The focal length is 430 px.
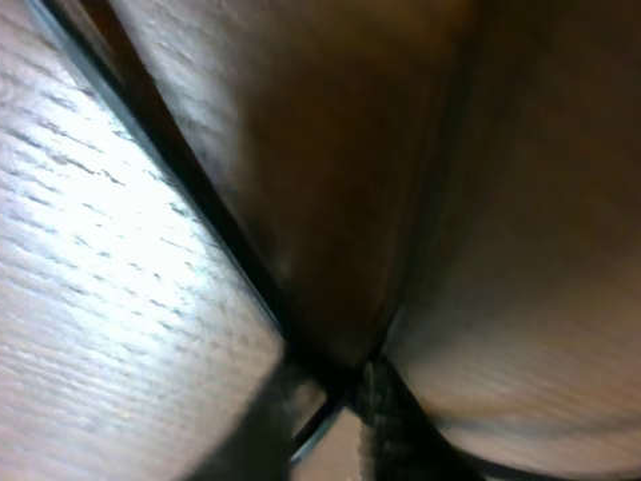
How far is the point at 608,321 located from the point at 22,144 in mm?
115

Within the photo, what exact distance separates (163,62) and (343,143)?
2.9 centimetres

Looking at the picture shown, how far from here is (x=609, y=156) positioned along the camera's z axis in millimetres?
72

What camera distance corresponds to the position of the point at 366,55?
0.062 meters

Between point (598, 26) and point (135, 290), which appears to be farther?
point (135, 290)

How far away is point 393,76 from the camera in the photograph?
6.3cm

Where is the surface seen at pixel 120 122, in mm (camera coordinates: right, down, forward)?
(-30, -18, 65)

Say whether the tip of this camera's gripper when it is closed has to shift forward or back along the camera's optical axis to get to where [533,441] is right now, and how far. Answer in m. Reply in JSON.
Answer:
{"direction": "forward", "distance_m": 0.020}

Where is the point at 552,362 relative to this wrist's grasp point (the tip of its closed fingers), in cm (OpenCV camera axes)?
(5.3, -0.7, 0.4)

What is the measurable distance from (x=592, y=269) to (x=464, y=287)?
0.025 metres

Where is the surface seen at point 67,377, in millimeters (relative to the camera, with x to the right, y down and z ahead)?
(-56, 30, 96)

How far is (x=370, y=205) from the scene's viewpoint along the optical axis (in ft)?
0.245

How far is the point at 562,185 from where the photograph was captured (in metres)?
0.074

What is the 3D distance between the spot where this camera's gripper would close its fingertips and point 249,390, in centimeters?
1.7

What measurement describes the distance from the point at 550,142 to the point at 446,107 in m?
0.019

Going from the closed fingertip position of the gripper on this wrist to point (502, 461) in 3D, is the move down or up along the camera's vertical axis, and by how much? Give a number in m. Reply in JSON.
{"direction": "down", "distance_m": 0.027}

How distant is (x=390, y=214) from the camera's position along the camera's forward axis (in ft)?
0.249

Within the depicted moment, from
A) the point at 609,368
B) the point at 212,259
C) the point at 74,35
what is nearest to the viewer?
the point at 74,35

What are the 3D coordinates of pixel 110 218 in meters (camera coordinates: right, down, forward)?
(-0.036, -0.004, 0.074)

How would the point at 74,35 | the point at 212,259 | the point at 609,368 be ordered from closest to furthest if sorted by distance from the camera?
1. the point at 74,35
2. the point at 212,259
3. the point at 609,368

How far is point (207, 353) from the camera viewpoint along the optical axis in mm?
93

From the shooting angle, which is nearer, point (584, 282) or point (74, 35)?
point (74, 35)

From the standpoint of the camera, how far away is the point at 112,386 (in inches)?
3.85

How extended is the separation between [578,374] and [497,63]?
7.7 cm

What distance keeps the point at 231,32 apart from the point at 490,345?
0.080 m

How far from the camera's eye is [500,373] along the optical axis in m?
0.100
